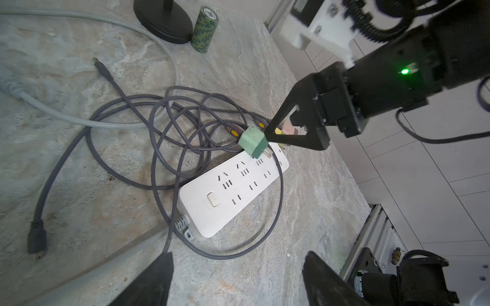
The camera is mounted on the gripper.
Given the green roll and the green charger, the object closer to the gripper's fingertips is the green charger.
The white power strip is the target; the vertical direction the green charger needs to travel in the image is down.
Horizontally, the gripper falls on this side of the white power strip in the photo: right
